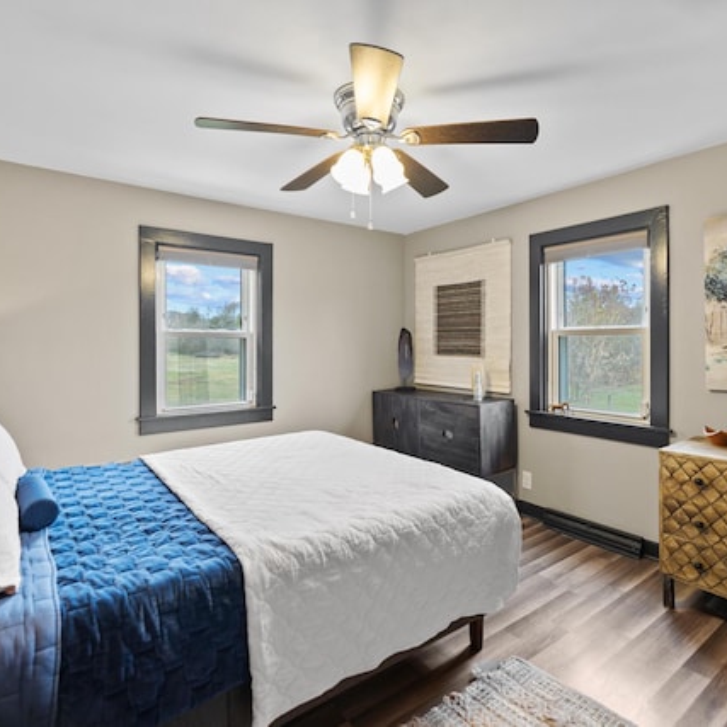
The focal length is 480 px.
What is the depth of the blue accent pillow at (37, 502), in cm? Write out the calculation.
Edges: (32, 471), (32, 532)
Real size ≈ 21.1 cm
Size in pixels = 532 - 471 = 61 px
Distance from the camera = focal length * real size / size in pixels = 480 * 21.1 / 61 = 166.0 cm
